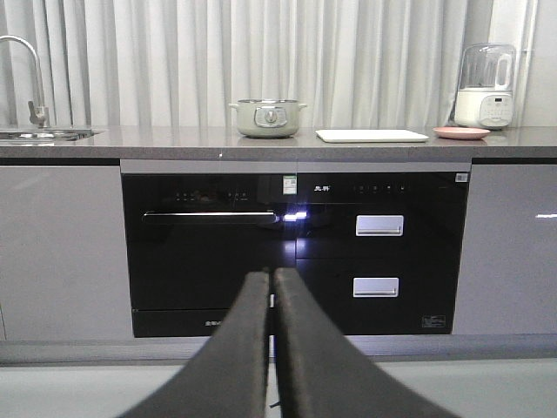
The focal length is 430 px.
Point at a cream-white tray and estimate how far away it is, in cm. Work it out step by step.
Pixel: (371, 137)
Opposite edges: (317, 136), (427, 136)
Span in pixels = 427 − 317 = 110 px
Actual span ≈ 39.0 cm
Distance from the camera = focal length × actual span ÷ span in pixels = 430 × 39.0 ÷ 110 = 152.5 cm
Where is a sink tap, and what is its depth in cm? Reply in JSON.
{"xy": [37, 114], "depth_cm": 178.6}
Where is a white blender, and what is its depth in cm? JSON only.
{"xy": [485, 87], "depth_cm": 186.3}
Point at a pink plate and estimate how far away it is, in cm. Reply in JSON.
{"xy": [462, 132], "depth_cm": 156.3}
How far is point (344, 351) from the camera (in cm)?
7.7
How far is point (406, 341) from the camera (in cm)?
161.9
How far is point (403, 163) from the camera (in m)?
1.435
